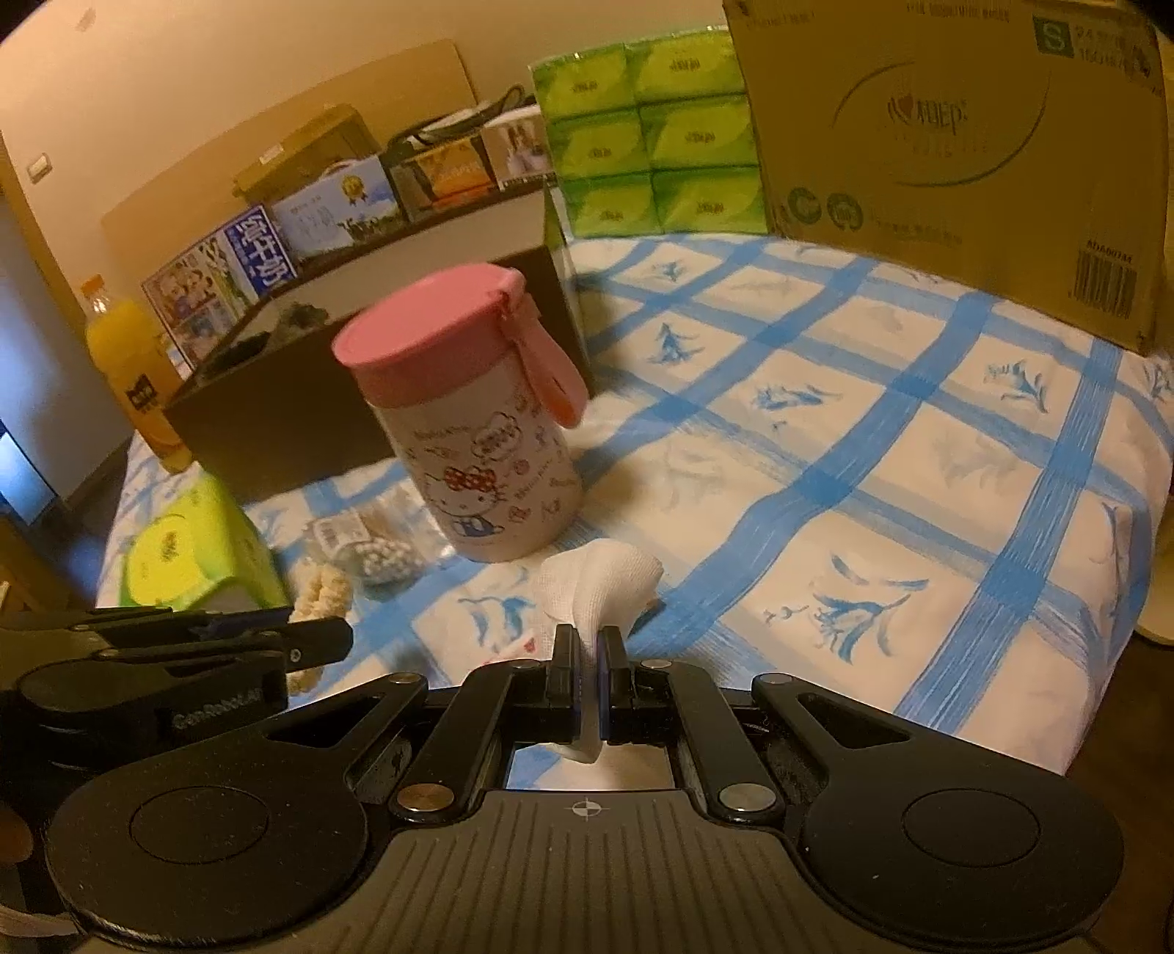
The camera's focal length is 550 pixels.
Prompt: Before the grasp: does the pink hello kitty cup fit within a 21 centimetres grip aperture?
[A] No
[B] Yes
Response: B

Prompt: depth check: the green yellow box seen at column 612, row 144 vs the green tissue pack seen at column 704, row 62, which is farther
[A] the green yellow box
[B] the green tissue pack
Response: A

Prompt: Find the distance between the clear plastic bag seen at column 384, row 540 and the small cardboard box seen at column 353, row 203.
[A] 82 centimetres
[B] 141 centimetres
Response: A

